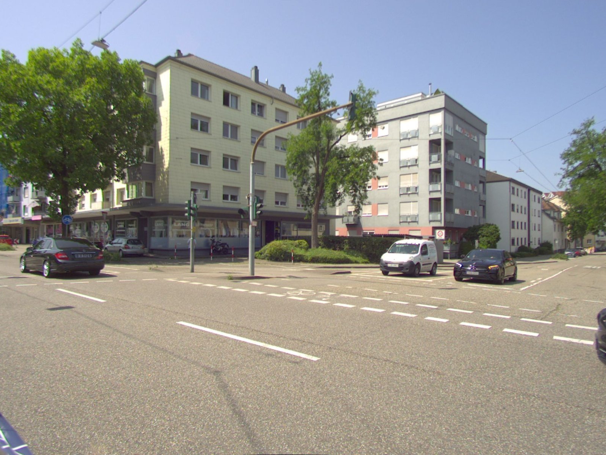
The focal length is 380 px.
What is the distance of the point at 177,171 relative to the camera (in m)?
30.3

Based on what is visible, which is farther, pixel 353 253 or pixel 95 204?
pixel 95 204

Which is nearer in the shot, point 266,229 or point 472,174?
point 266,229

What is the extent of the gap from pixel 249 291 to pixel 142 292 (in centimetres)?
321

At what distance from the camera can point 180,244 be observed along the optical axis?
3030 centimetres

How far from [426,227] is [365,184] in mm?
23252

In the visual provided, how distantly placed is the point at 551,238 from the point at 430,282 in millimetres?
77404

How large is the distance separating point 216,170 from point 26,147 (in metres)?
13.9

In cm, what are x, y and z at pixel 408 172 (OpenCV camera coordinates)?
(1408, -715, 5104)

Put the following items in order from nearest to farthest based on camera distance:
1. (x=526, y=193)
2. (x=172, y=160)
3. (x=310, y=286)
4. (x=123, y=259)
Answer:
(x=310, y=286)
(x=123, y=259)
(x=172, y=160)
(x=526, y=193)

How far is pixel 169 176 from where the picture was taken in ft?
97.8

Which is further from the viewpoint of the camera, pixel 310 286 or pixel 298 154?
pixel 298 154

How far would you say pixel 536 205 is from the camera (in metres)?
77.9

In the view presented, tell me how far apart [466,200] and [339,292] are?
154 feet

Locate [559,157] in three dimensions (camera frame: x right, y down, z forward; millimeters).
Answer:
(26318, -7026, 39827)

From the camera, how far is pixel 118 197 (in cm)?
3657

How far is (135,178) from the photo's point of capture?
3107cm

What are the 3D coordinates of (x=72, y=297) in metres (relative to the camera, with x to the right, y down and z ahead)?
(-6.43, 1.88, 10.28)

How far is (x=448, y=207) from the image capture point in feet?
166

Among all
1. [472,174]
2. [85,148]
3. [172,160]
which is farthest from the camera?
[472,174]

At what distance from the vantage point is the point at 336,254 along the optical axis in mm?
34226

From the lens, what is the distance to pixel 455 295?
12530 mm

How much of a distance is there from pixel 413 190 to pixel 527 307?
41.9 meters
